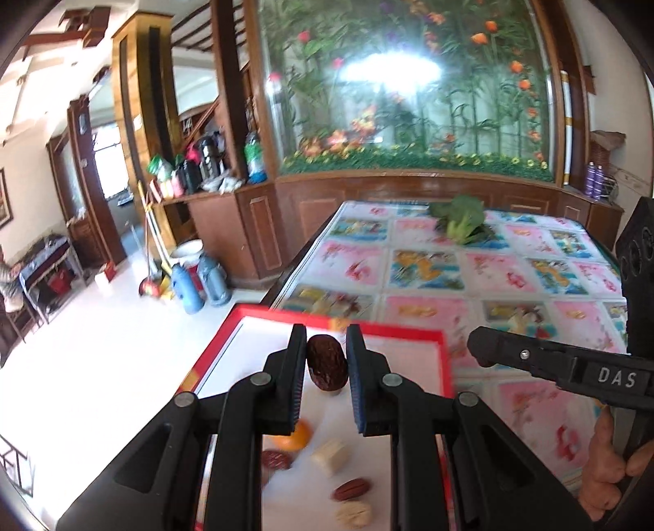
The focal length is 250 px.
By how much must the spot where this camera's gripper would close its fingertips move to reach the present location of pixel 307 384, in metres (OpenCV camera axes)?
(-0.017, 0.081, 0.103)

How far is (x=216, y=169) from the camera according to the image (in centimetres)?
149.3

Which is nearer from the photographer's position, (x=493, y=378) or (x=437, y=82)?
(x=493, y=378)

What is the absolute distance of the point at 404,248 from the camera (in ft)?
1.52

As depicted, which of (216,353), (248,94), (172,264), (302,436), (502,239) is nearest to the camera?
(302,436)

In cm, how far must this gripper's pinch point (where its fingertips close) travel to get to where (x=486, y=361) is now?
10.4

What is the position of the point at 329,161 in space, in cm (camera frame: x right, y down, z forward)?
(2.9, -58.7, 128.0)

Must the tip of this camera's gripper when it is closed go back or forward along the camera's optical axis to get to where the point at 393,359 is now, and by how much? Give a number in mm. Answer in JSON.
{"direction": "forward", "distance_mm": 123}

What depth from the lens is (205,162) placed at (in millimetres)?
1455

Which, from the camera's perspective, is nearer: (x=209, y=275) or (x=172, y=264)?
(x=209, y=275)

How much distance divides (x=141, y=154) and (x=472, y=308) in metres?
2.11

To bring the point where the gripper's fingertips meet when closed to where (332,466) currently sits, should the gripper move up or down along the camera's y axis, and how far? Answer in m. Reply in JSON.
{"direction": "down", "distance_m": 0.116}

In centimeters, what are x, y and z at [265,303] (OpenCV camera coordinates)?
(-8.7, 5.1, 36.5)

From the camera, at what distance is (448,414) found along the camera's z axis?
63 millimetres

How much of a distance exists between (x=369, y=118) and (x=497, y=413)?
1.33 meters

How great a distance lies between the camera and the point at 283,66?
3.456ft

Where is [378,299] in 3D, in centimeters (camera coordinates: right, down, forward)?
(7.7, 4.3, 35.1)

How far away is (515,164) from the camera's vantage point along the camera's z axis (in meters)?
1.01

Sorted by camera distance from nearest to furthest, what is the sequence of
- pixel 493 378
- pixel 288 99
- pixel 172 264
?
pixel 493 378 < pixel 288 99 < pixel 172 264

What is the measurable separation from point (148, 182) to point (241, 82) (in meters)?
0.98

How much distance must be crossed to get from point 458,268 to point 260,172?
124.6 cm

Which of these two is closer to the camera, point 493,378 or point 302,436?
point 302,436

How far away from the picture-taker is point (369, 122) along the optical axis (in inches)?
44.59

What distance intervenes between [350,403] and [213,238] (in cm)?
154.2

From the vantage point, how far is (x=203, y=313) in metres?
1.51

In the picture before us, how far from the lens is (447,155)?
112.2 cm

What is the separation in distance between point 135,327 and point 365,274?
1.83 meters
